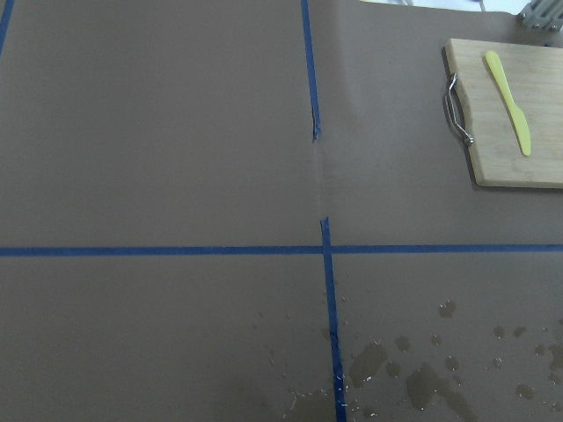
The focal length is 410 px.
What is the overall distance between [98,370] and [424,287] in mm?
361

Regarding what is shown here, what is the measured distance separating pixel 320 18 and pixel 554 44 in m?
0.386

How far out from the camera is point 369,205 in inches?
19.96

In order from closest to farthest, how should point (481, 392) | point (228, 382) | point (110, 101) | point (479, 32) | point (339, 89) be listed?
point (228, 382) → point (481, 392) → point (110, 101) → point (339, 89) → point (479, 32)

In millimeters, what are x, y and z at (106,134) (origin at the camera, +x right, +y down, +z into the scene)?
(-209, -94, 486)

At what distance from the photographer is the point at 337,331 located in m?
0.445

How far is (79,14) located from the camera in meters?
0.542

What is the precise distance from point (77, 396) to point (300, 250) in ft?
0.873

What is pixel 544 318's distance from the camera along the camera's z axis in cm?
48.9

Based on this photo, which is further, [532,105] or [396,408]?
[532,105]

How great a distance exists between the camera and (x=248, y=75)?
0.549 m

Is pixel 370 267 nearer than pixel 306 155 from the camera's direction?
Yes

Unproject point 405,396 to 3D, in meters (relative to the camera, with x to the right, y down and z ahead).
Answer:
(0.130, 0.194, 0.431)

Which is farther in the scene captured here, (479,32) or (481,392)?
(479,32)

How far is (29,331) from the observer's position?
1.311 feet

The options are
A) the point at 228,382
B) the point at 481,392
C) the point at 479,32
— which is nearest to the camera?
the point at 228,382

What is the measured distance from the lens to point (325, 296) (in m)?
0.457

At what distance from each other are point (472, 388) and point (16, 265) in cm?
50.1

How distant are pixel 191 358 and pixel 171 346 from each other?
2.4 cm

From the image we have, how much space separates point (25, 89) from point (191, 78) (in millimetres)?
198

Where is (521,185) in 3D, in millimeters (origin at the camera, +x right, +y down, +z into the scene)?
(316, -37, 540)

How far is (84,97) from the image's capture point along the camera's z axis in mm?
500

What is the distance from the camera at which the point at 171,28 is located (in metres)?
0.557
